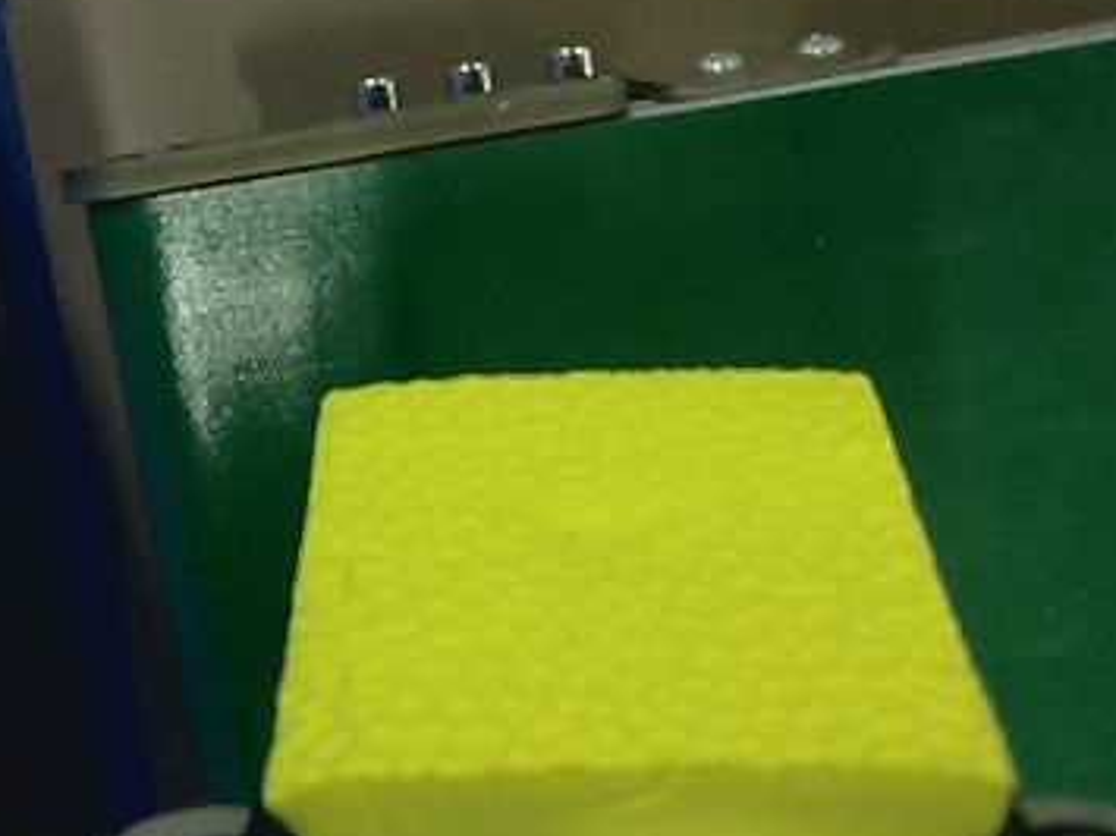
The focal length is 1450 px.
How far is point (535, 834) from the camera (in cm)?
11.4
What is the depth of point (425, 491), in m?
0.140
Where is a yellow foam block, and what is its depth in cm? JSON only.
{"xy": [633, 693], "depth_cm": 11.8}
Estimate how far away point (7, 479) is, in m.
0.283
